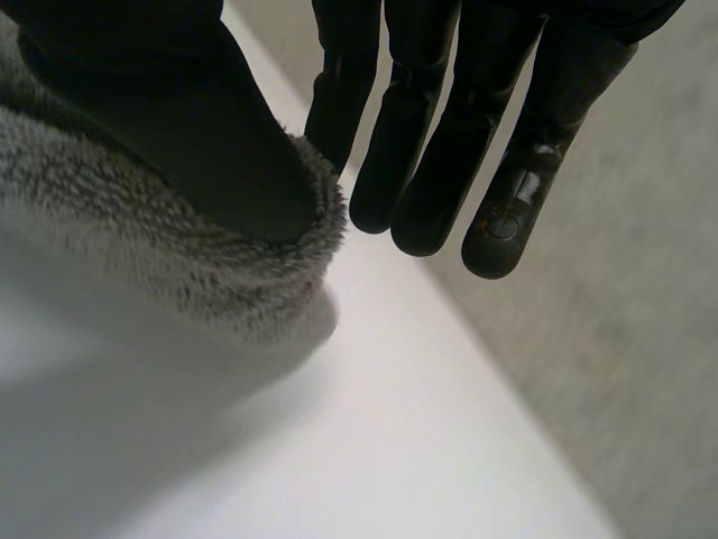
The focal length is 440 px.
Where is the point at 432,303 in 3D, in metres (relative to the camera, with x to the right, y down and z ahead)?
(0.107, 0.052, 0.610)

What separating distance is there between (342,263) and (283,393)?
0.715 feet

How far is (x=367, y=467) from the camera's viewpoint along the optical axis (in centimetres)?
27.5

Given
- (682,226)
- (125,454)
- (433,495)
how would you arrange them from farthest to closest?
(682,226) > (433,495) > (125,454)

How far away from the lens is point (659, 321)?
0.566 m

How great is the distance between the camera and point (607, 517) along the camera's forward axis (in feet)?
1.989

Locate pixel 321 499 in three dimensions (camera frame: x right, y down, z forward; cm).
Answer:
(-1.8, 12.2, 23.1)

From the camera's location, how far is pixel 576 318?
606mm

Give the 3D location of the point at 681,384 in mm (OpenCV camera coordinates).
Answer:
(418, 152, 560)

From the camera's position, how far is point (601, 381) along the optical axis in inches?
23.52

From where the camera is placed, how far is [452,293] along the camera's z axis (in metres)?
0.674

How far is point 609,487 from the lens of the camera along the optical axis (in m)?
0.603

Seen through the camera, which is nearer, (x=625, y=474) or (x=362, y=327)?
(x=362, y=327)

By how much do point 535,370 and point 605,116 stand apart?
1.171ft

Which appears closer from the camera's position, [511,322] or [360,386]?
[360,386]

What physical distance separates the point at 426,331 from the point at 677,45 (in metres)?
0.467

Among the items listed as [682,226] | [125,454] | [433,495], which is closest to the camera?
[125,454]

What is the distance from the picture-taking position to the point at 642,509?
588 mm

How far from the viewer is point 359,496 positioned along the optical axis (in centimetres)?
25.3

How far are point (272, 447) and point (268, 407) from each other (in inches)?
0.95

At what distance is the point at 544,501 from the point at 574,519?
0.253ft

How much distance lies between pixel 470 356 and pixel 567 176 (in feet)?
0.906

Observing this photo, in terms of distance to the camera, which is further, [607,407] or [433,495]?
[607,407]
